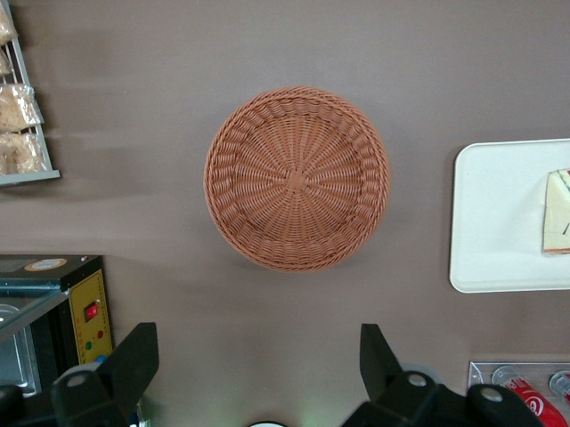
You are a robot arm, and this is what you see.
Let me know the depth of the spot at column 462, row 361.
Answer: 65.9 cm
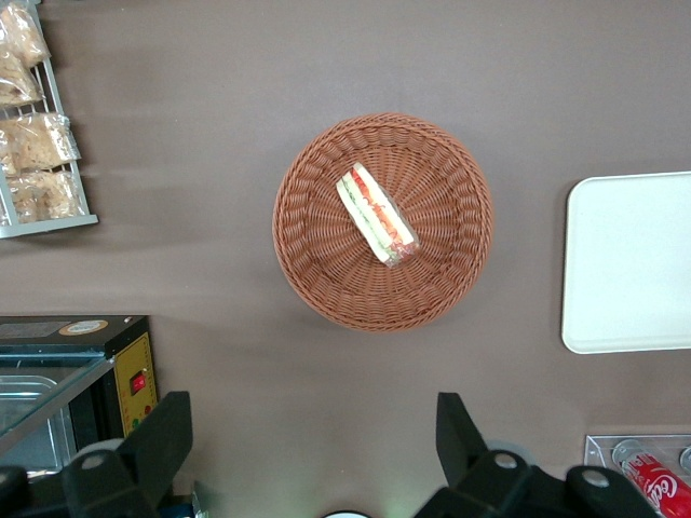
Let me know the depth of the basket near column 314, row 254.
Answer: 61.3 cm
